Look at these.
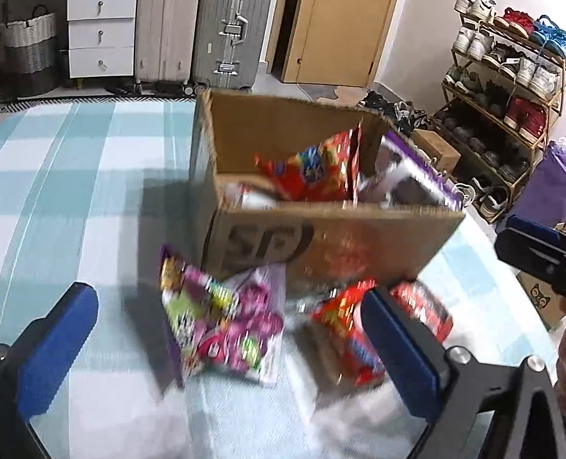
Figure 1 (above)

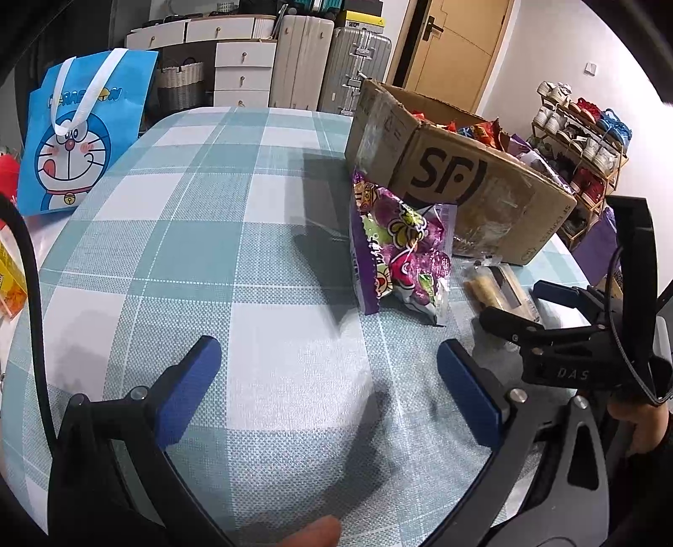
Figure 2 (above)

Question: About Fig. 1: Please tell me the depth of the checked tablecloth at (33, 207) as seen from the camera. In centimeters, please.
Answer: 29.7 cm

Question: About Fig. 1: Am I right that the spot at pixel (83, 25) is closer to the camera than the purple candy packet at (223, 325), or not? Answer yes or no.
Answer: No

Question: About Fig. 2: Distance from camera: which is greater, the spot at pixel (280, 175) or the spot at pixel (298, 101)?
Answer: The spot at pixel (298, 101)

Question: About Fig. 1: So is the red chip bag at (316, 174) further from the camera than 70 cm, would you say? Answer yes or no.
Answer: No

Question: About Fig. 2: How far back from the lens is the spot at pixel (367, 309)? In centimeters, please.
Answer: 16.9 cm

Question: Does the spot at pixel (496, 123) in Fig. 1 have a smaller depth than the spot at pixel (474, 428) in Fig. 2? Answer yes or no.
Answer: No

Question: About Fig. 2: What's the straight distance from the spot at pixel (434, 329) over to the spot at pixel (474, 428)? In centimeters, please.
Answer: 13.5 cm

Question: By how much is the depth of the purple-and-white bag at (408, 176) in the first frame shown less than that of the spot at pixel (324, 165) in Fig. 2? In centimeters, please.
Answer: 5.8 cm

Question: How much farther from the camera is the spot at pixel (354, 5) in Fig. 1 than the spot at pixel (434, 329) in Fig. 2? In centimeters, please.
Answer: 208.0 cm

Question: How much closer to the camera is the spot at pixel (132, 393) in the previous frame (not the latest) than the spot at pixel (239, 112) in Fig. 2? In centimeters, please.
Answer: 25.2 cm

